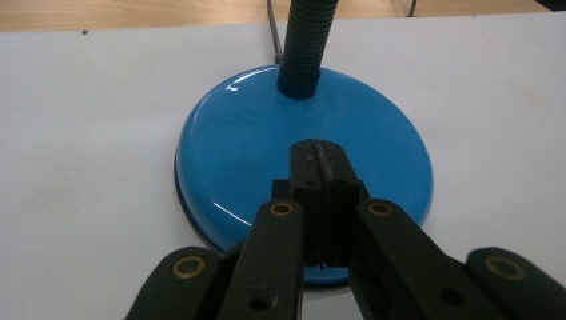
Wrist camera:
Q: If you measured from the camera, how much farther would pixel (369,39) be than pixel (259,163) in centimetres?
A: 13.0
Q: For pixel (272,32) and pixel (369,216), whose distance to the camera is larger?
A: pixel (272,32)
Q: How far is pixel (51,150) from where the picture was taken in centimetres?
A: 15.9
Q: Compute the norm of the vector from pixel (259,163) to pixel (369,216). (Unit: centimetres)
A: 7.7
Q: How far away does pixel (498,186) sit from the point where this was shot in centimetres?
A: 18.2
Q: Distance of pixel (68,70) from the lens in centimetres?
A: 19.9
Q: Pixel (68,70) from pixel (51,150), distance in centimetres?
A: 7.2
